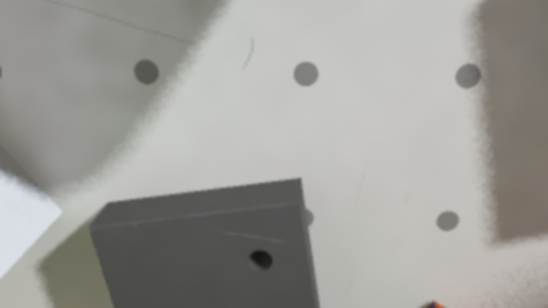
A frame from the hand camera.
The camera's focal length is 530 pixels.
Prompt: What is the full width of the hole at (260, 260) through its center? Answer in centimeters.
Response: 0.6 centimeters.

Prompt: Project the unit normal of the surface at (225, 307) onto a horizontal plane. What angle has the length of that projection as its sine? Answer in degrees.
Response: 0°.

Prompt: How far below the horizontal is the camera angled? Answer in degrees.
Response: 70°.

